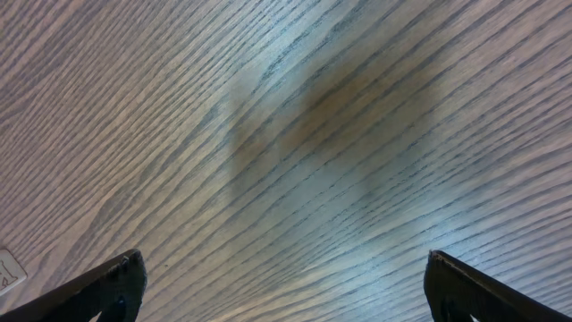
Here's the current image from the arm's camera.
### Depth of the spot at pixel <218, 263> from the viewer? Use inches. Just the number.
8.0

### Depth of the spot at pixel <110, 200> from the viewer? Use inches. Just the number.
8.0

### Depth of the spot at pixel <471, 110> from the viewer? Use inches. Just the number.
5.9

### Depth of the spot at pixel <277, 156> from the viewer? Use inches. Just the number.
6.8

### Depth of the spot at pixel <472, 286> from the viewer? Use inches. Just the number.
2.8

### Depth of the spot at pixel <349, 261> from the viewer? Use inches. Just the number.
7.4

